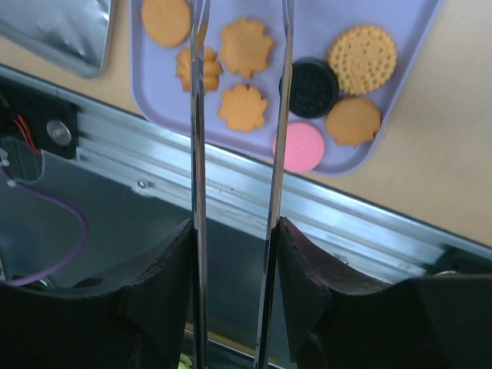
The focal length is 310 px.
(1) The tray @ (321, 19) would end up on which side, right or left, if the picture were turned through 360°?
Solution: right
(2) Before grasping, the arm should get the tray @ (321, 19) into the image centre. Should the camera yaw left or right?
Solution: right
